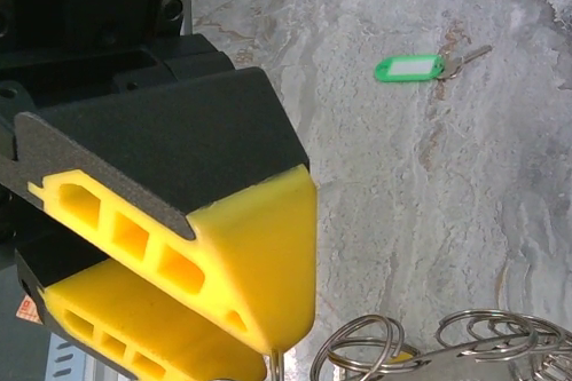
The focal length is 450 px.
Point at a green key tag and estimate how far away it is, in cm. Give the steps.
Pixel: (398, 68)
Endpoints: (375, 69), (443, 67)
Size in pixels = sqrt((443 - 375)^2 + (69 - 67)^2) = 68 px
Actual size ≈ 4.8 cm
Distance from the camera = focal length * actual size / size in pixels = 450 * 4.8 / 68 = 31.8 cm
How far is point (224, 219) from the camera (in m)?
0.080
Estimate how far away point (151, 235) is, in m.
0.084
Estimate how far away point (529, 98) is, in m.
0.268
